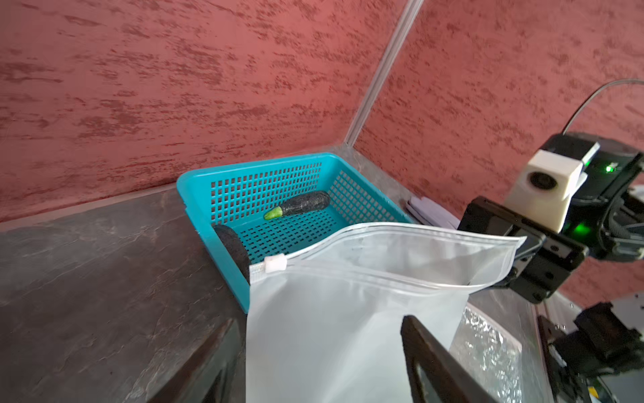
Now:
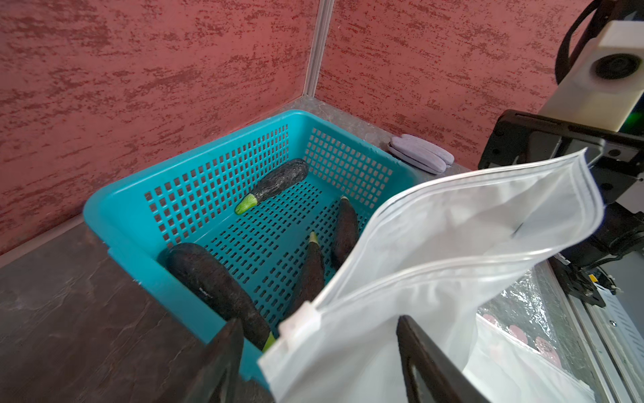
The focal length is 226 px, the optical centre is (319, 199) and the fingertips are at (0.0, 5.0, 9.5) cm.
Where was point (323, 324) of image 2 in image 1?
[287, 270]
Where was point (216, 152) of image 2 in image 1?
[264, 168]
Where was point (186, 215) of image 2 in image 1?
[231, 206]
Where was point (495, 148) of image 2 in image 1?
[468, 224]
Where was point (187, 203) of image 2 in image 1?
[234, 198]
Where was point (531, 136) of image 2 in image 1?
[491, 219]
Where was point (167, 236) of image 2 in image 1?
[214, 217]
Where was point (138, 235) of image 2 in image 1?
[201, 207]
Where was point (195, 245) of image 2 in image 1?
[231, 229]
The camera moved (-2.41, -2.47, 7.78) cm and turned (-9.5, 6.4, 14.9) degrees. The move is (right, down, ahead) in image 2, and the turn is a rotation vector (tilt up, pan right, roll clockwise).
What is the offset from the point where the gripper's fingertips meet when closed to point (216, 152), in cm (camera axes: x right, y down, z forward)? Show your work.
Match in image 1: (264, 168)
Lens distortion: small
With the camera's turn undone = (264, 168) rotated by (9.5, -6.4, -14.9) degrees = (223, 147)
Shift in x = 223 - 216 = 7 px, too small to triangulate
Estimated depth ≈ 29.0 cm
Right of the camera ≈ -13.2 cm
Down from the camera ≈ -5.7 cm
From the fingertips = (right, down, depth) - fingertips = (-13.2, -5.7, 29.0) - (0.0, 5.0, 9.5) = (-13.2, -10.7, 19.5) cm
Is that point where the fingertips would close? no
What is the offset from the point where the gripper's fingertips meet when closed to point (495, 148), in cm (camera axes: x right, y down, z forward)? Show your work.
Match in image 1: (468, 224)
Lens distortion: small
With the camera's turn undone = (468, 224) rotated by (9.5, -6.4, -14.9) degrees = (432, 153)
Shift in x = 432 - 495 = -63 px
Pixels from centre = 432 - 319 = 113 px
Depth = (focal length × move right - pixels from centre × move ahead) / shift = (226 × (-2.41) - 113 × 7.78) / (-63) = (-544.66 - 879.14) / (-63) = -1423.8 / (-63) = 22.6 cm
Right of the camera ≈ 17.7 cm
Down from the camera ≈ -4.8 cm
From the fingertips = (right, down, depth) - fingertips = (17.7, -4.8, 22.6) - (0.0, 5.0, 9.5) = (17.7, -9.8, 13.1) cm
Is that point where the fingertips would close? no
